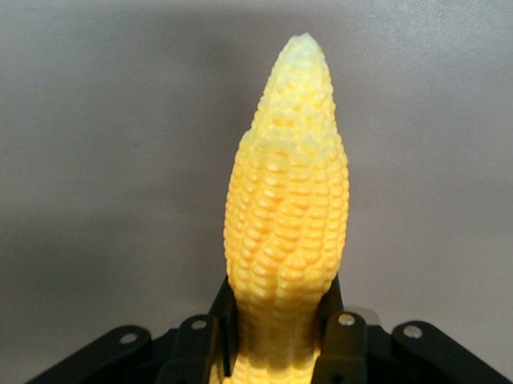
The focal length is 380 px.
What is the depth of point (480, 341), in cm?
28.9
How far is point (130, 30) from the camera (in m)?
0.225
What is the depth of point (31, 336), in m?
0.300
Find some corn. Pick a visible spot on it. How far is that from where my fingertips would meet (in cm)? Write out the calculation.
Where the fingertips would meet: pixel (282, 287), depth ≈ 16.4 cm
Corn: pixel (289, 187), depth ≈ 11.9 cm
Forward = object depth - fingertip depth = 11.9 - 16.4 = -4.5 cm
Right of the fingertips ≈ 0.5 cm
Down from the fingertips ≈ -4.8 cm
Total distance = √(forward² + right² + down²) = √((-4.5)² + 0.5² + (-4.8)²) = 6.6 cm
